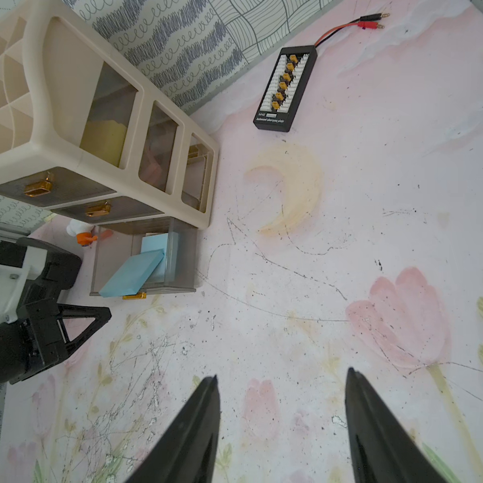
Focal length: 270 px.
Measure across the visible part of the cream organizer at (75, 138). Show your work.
True size ≈ 23.4 cm
Opposite edges: (61, 213), (113, 49)
Apparent size = √((113 − 61)² + (213 − 49)²) = 172 px
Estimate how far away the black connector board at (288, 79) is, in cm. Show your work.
True size ≈ 14.7 cm
Opposite edges: (269, 129), (301, 46)
Apparent size = √((301 − 269)² + (129 − 46)²) = 89 px
Distance from the camera = focal length × true size / apparent size = 270 × 14.7 / 89 = 44.6 cm
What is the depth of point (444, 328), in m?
0.29
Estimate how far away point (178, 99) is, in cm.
58.5
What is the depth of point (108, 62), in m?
0.32
